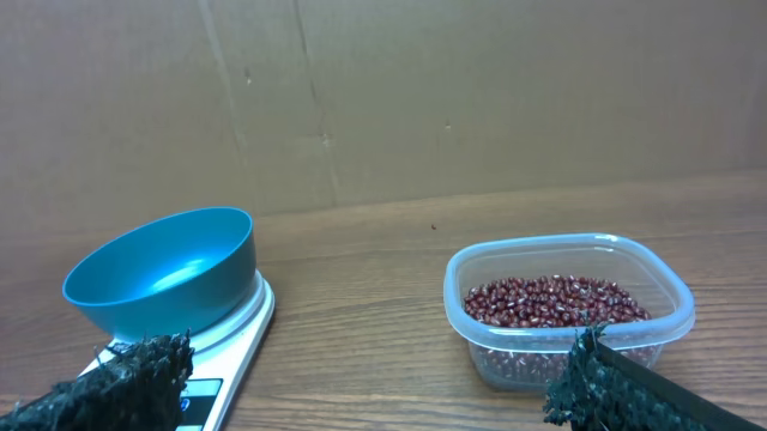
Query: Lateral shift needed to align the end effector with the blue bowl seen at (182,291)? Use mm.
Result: left: 159 millimetres
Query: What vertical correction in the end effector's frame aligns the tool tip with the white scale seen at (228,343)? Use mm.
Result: down: 181 millimetres
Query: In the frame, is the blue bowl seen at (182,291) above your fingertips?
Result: yes
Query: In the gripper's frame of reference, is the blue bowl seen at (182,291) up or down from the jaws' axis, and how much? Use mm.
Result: down: 113 millimetres
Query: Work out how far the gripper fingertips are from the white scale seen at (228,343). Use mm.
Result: 302 millimetres
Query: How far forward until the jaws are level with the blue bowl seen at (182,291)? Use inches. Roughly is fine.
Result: 7 inches
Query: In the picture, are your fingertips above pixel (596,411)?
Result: yes
